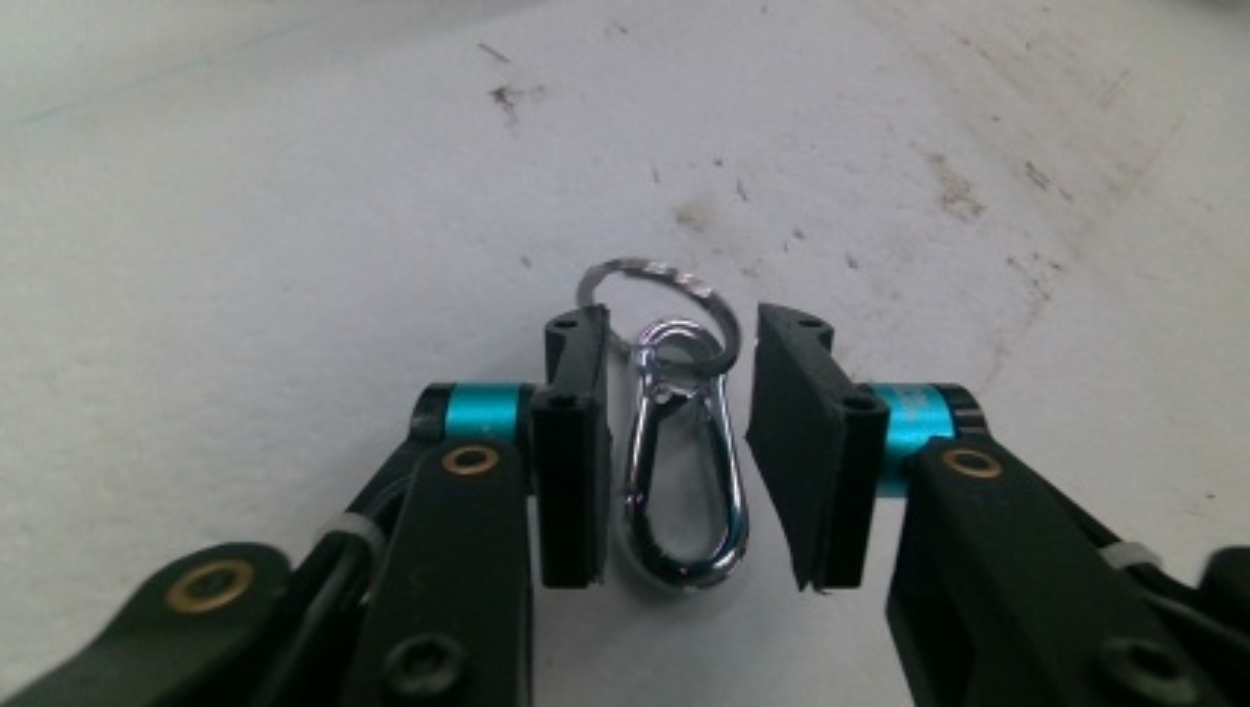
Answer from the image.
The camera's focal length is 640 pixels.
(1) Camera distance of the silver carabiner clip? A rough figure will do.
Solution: 4 in
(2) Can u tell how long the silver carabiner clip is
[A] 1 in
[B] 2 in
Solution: [B]
